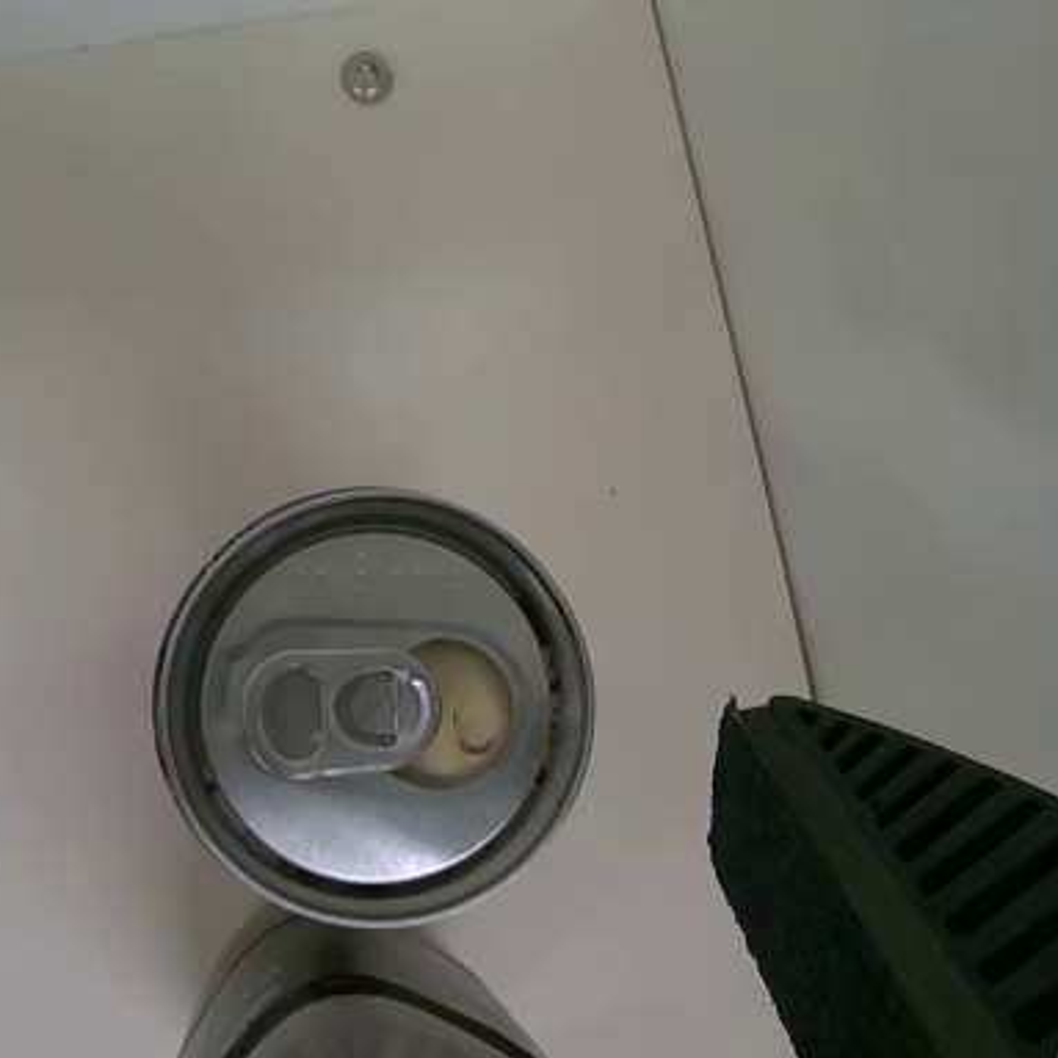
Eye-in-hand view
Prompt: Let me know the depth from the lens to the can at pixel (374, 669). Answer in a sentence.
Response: The camera sees the can at pixel (374, 669) at a depth of 13.4 centimetres.

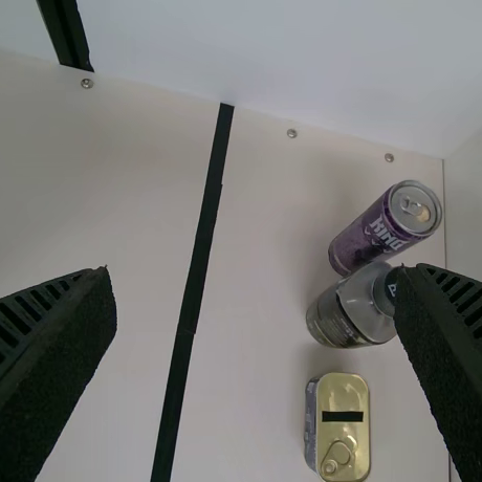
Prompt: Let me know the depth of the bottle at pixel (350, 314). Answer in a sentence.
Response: The camera sees the bottle at pixel (350, 314) at a depth of 35.6 centimetres.

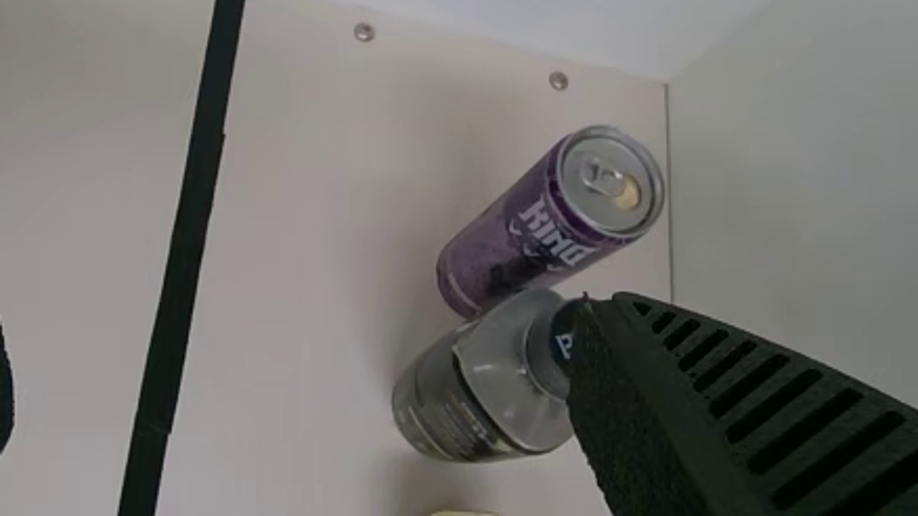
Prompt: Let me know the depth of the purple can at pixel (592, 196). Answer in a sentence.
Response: The camera sees the purple can at pixel (592, 196) at a depth of 36.3 centimetres.

